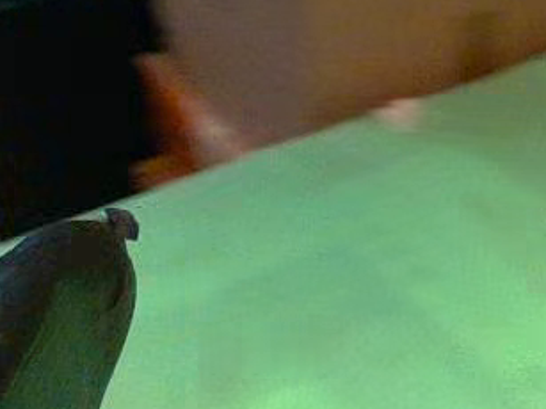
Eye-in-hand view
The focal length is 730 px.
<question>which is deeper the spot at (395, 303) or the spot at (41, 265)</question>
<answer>spot at (395, 303)</answer>
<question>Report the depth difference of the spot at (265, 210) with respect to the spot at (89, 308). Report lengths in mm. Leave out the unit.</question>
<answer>376</answer>
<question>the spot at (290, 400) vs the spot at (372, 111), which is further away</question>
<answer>spot at (372, 111)</answer>
